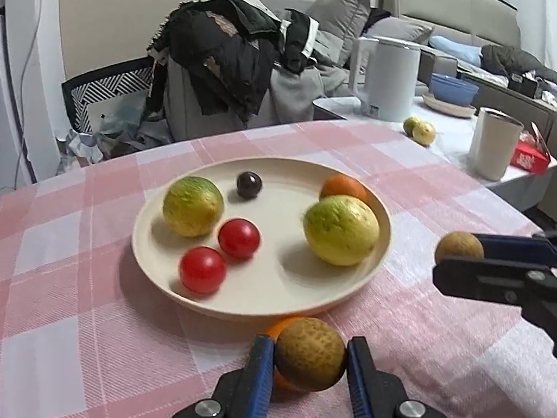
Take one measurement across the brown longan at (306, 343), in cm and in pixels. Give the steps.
Actual size ≈ 3.0 cm
Edges: (303, 317), (313, 392)
Size in the image = sqrt((313 - 303)^2 + (392 - 317)^2) = 76 px
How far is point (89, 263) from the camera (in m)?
0.24
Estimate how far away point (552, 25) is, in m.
2.03
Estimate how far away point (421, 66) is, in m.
1.45
